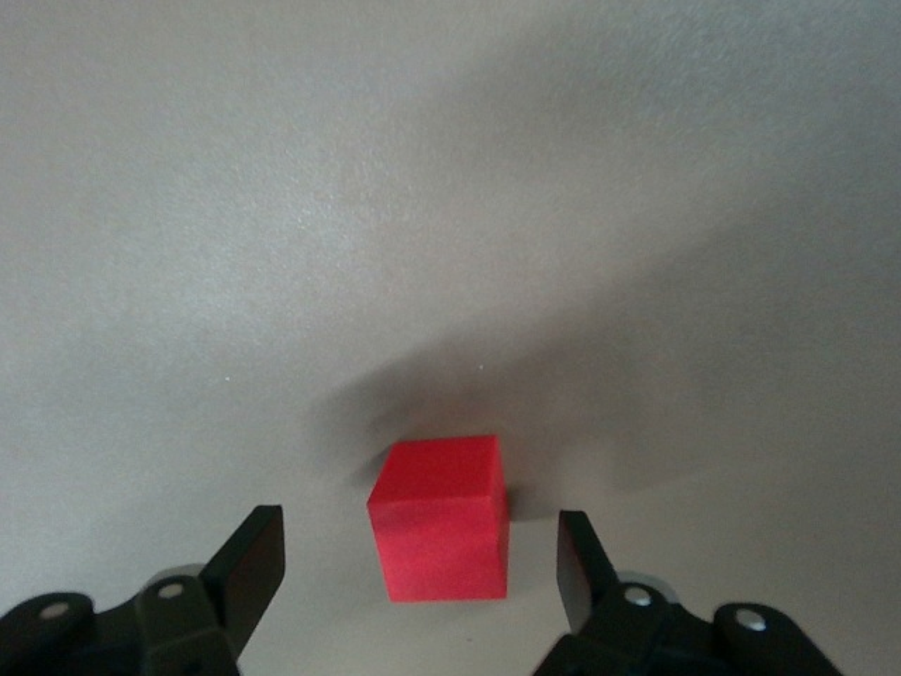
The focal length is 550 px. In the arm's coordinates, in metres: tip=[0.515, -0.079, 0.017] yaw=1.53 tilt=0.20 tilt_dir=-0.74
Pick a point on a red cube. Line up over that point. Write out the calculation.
Red cube: pixel (437, 506)
Where the gripper would land: (420, 550)
Gap right in the picture ~ 0.006 m
Gap up in the picture ~ 0.017 m
Picture right, in the arm's axes = (cos(yaw), sin(yaw)) = (cos(1.53), sin(1.53)) = (0.041, 0.999)
Picture up, in the arm's axes = (-sin(yaw), cos(yaw)) = (-0.999, 0.041)
Move = gap right * picture right + gap up * picture up = 0.006 * (0.041, 0.999) + 0.017 * (-0.999, 0.041) = (-0.017, 0.007) m
Goal = tip + move = (0.515, -0.079) + (-0.017, 0.007) = (0.498, -0.072) m
Length of the move = sqrt((-0.017)**2 + 0.007**2) = 0.018 m
Lined up before the move (within 0.02 m)? 0.018 < 0.02, so yes
